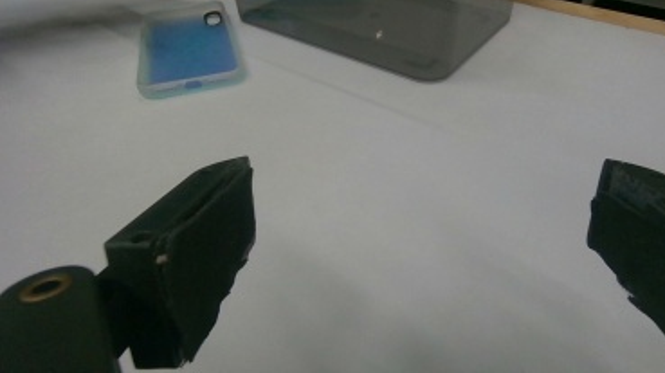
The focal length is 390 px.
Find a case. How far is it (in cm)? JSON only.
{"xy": [190, 49], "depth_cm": 33.1}
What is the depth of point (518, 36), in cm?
35.2
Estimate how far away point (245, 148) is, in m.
0.235
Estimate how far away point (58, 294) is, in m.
0.054
